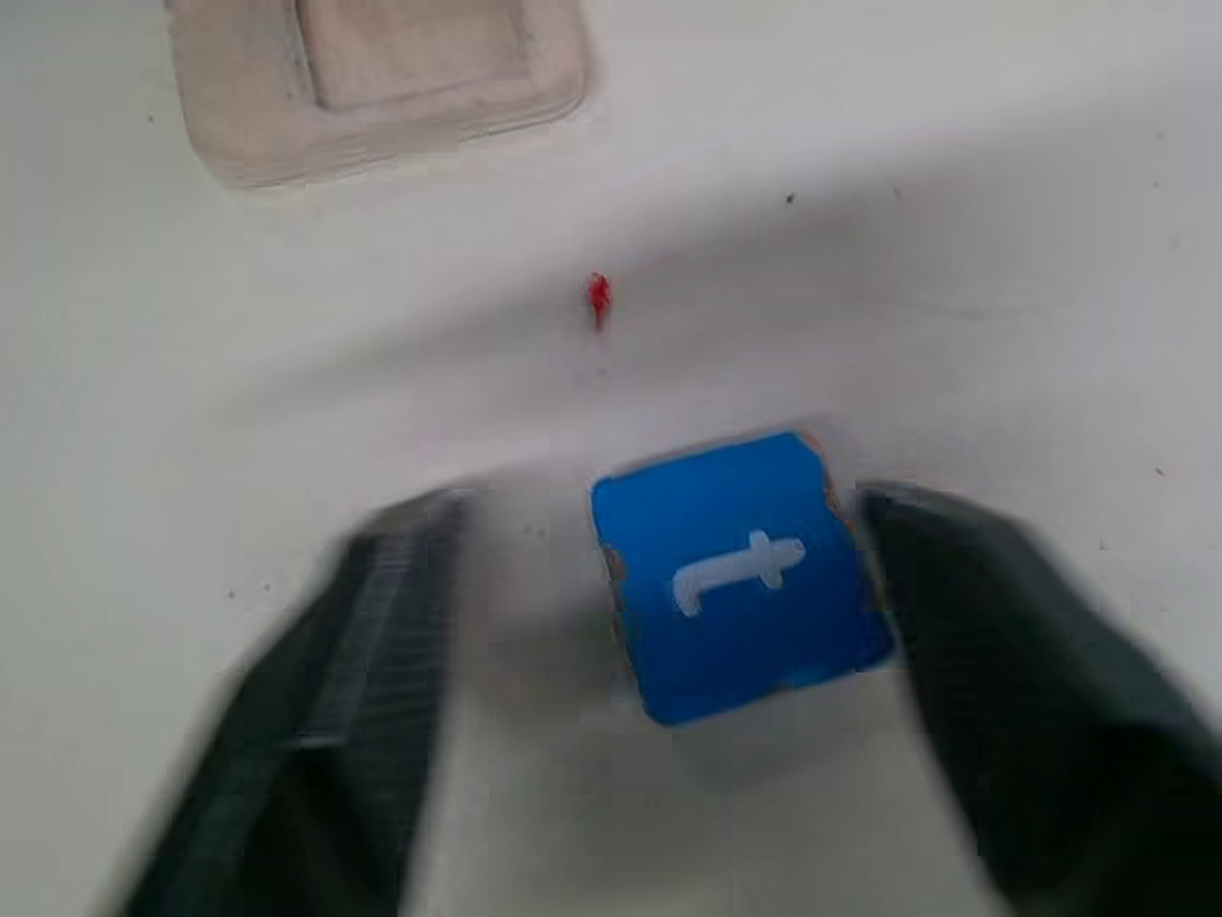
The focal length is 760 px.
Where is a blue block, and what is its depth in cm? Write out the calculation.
Pixel: (732, 553)
Endpoints: (703, 454), (772, 690)
Size in pixels = √((772 - 703)² + (690 - 454)²) = 246 px
Physical size ≈ 3.2 cm
Distance from the camera = focal length · physical size / size in pixels = 760 · 3.2 / 246 = 9.9 cm
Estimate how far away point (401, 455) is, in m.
0.11
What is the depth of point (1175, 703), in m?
0.06
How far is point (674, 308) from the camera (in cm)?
11.8
